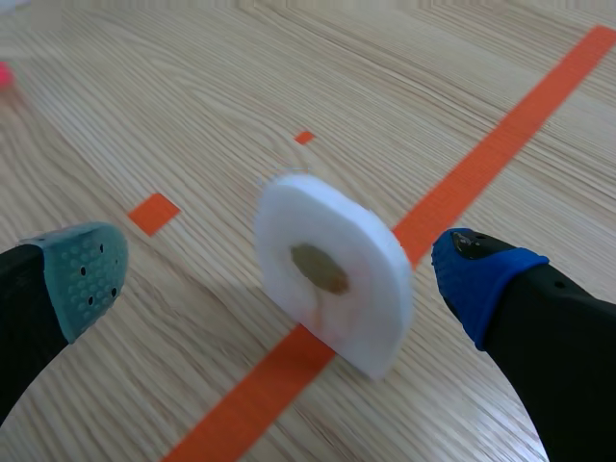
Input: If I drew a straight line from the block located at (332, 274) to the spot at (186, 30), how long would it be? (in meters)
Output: 0.248 m
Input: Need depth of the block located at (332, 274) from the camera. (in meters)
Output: 0.108 m
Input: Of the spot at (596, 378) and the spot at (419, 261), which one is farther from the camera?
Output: the spot at (419, 261)
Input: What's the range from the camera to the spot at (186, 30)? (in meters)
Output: 0.272 m
